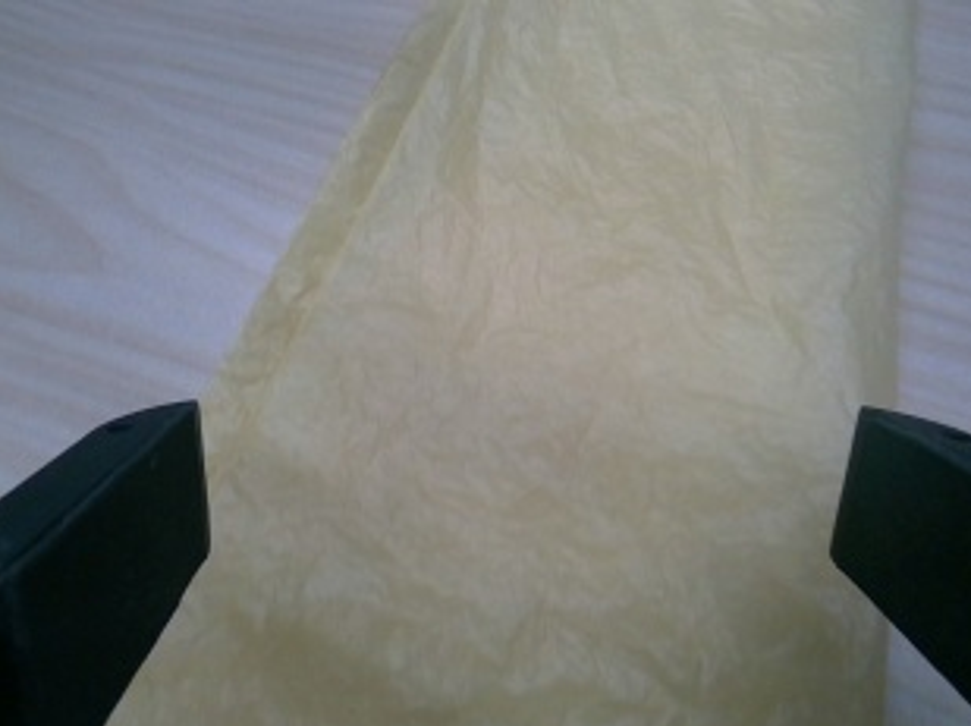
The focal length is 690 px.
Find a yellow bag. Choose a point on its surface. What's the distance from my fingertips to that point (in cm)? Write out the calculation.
Where the fingertips would meet: at (505, 417), depth ≈ 11.2 cm
Yellow bag: at (573, 391), depth ≈ 13.1 cm
Ahead = object depth - fingertip depth = 13.1 - 11.2 = 1.9 cm
Right of the fingertips ≈ 1.5 cm
Down from the fingertips ≈ -0.4 cm
Distance = √(ahead² + right² + down²) = √(1.9² + 1.5² + (-0.4)²) = 2.5 cm
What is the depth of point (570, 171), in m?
0.16
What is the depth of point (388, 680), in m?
0.11
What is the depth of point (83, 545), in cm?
6.2
